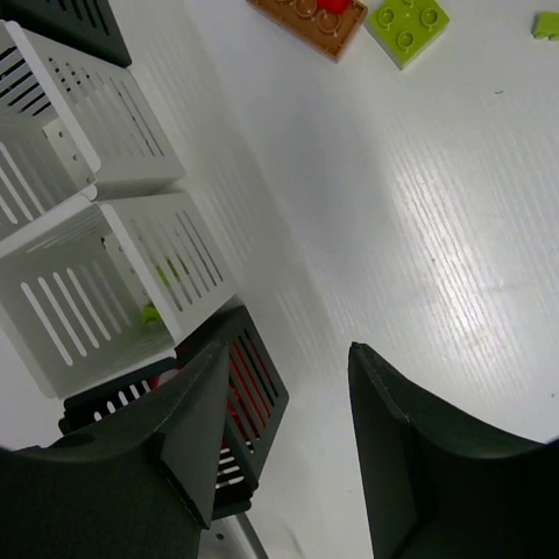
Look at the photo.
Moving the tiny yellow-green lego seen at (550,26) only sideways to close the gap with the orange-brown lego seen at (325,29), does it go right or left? left
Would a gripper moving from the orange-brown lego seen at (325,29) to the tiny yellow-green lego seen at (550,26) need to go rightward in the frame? yes
